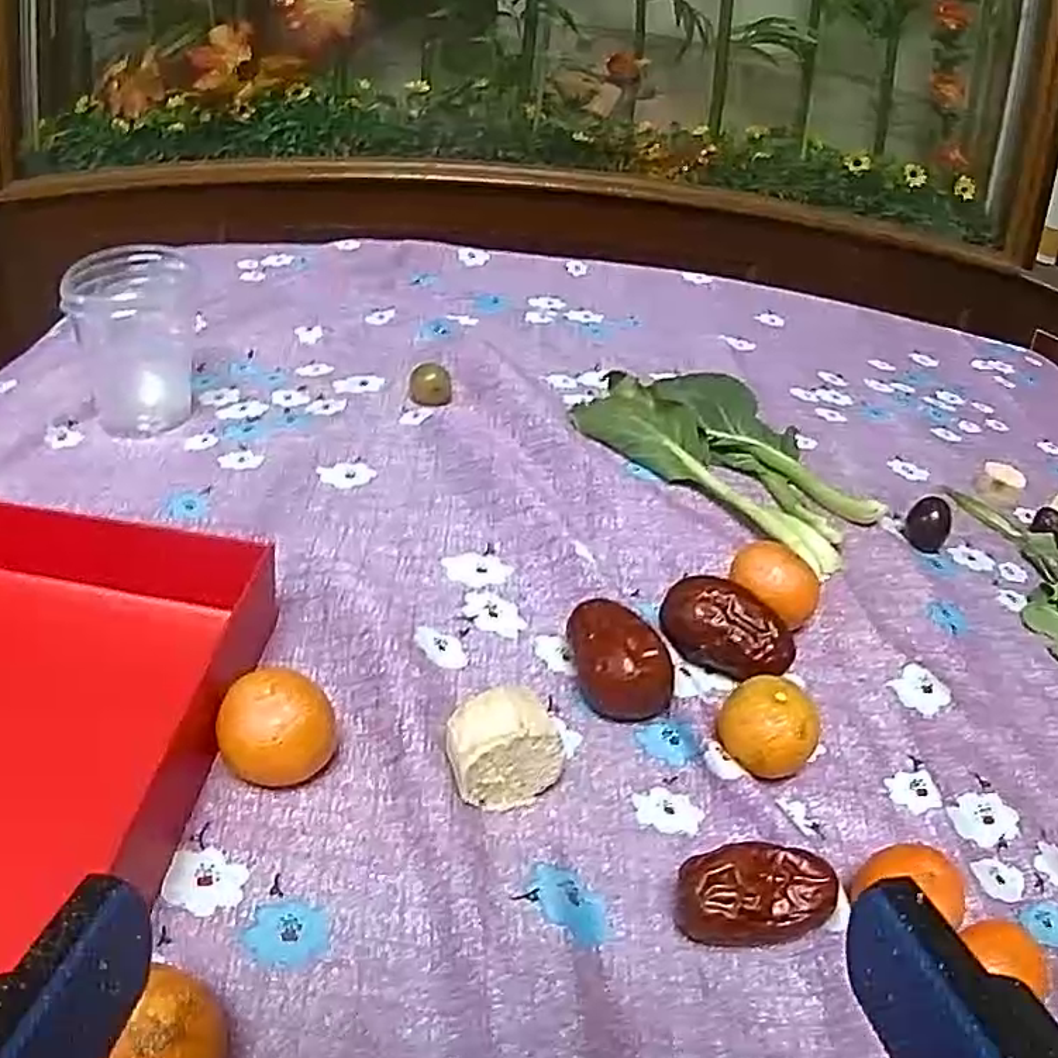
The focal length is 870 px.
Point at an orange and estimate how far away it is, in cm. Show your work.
Position in the image: (279, 730)
Edge pixels: (216, 726), (335, 726)
Size in the image = 335 − 216 = 119 px
Physical size ≈ 3.5 cm
Distance from the camera = focal length × physical size / size in the image = 870 × 3.5 / 119 = 25.6 cm
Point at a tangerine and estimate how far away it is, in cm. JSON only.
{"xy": [765, 724], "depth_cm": 25.7}
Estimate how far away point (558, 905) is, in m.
0.226
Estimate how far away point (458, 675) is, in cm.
29.8
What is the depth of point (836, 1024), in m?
0.199
